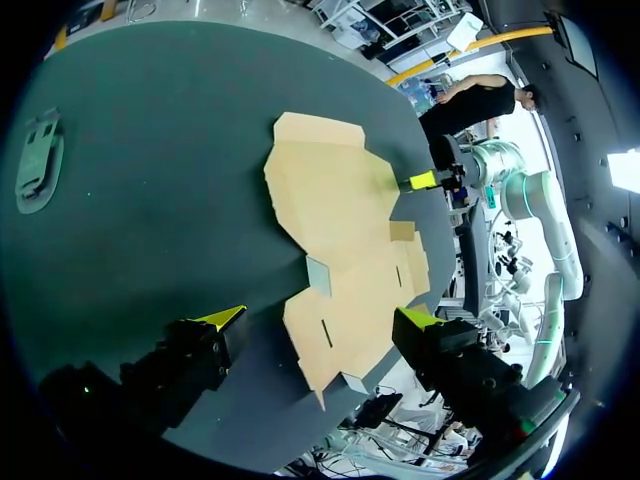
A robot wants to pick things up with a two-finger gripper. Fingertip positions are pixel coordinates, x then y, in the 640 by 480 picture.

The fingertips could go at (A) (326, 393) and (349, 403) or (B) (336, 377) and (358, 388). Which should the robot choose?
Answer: B

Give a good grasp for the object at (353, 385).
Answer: [[338, 392], [358, 371]]

